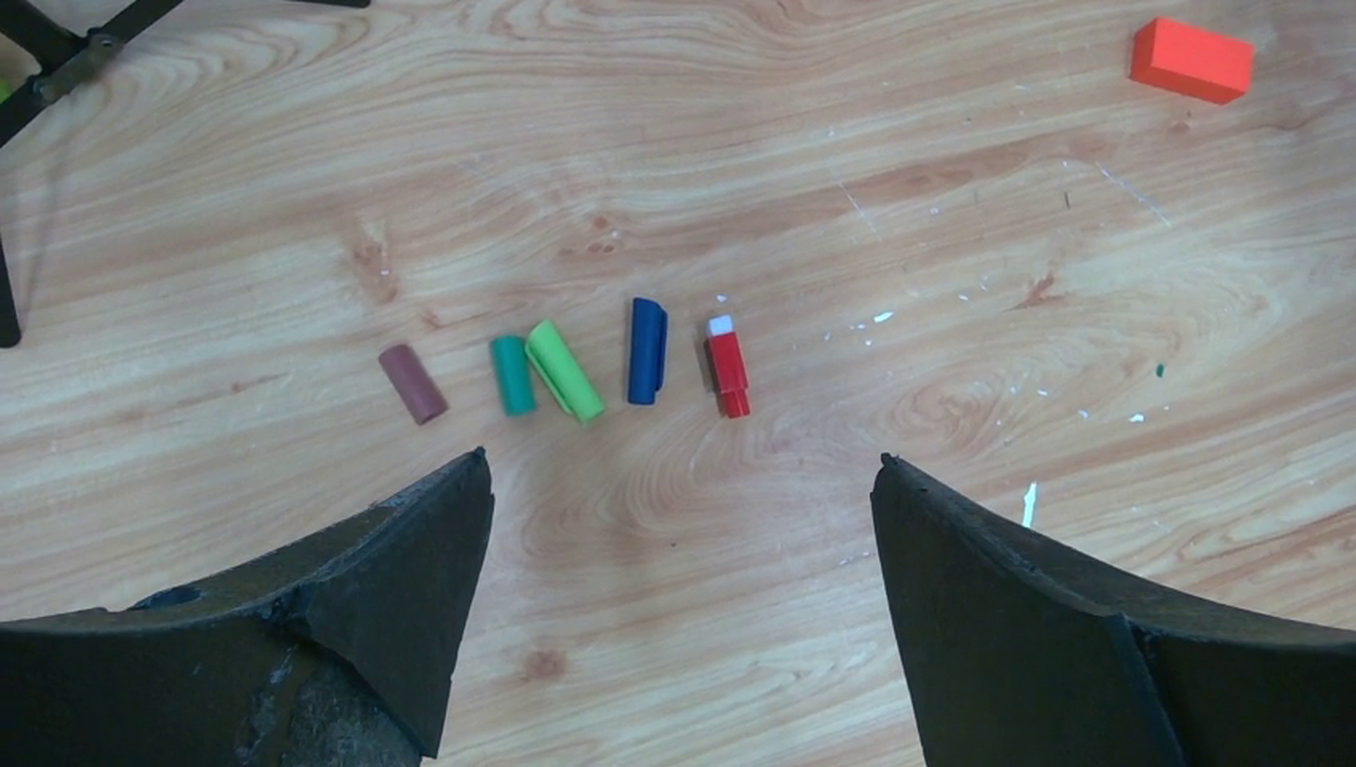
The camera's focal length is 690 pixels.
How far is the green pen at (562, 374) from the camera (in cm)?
26.9
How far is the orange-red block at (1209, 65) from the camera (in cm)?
31.3
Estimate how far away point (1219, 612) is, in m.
0.074
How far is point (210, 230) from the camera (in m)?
0.265
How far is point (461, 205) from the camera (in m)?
0.278
